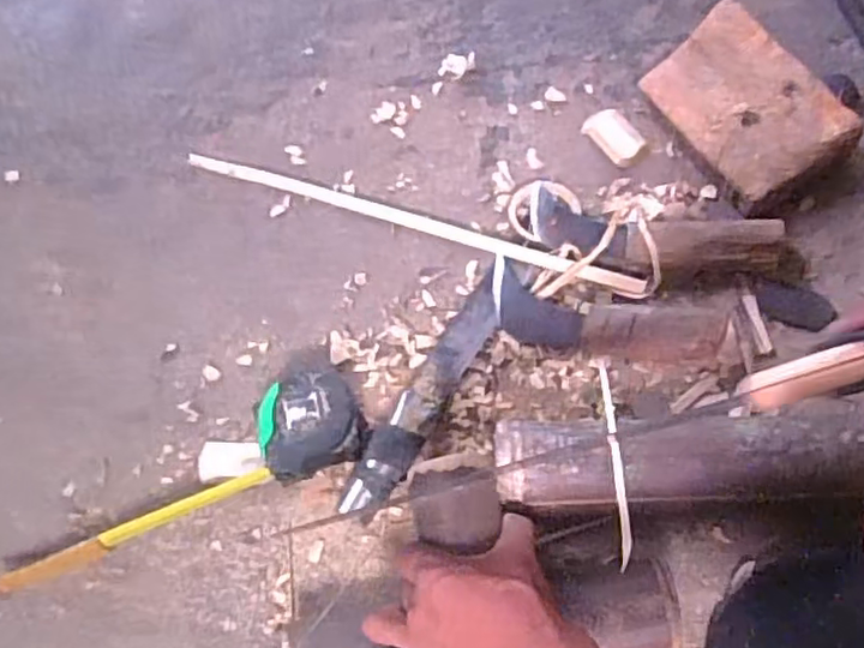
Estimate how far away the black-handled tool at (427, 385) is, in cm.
61.0
